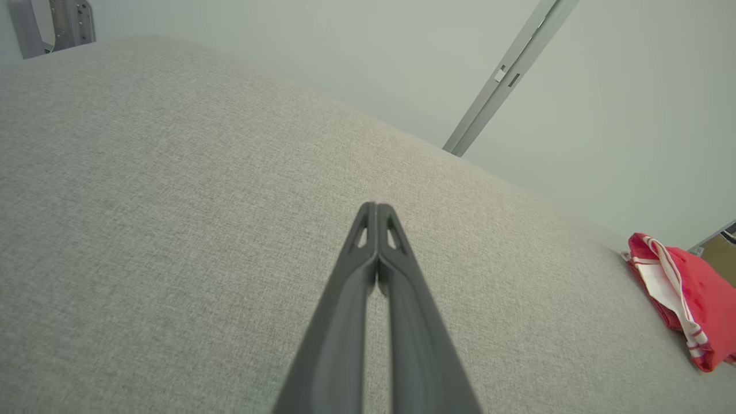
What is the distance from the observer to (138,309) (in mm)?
140

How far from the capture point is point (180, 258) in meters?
0.16

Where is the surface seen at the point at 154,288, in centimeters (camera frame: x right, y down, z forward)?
(-11.5, 4.8, 14.9)

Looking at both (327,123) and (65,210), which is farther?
(327,123)

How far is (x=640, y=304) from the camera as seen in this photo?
0.34 metres

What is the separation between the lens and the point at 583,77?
2.042 feet

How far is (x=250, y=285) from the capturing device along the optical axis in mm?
171

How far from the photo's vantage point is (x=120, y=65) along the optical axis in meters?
0.27

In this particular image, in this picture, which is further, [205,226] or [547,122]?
[547,122]

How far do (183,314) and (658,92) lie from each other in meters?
0.96

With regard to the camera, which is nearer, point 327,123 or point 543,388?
point 543,388

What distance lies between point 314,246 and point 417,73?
565 millimetres

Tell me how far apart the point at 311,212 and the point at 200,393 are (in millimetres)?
131

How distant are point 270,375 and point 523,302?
22.1 cm

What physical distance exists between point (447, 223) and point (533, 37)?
54.5 cm

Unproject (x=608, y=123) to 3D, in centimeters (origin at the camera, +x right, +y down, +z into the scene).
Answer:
(59.7, -18.8, 67.9)

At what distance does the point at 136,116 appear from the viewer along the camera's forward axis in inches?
8.87

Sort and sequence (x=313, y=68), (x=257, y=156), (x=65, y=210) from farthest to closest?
(x=313, y=68) → (x=257, y=156) → (x=65, y=210)

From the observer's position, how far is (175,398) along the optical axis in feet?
0.41

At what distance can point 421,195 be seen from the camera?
304 millimetres

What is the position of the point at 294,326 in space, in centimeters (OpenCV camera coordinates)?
(-4.4, 7.6, 16.7)

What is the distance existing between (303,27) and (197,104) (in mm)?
425

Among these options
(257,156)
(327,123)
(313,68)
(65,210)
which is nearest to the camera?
(65,210)
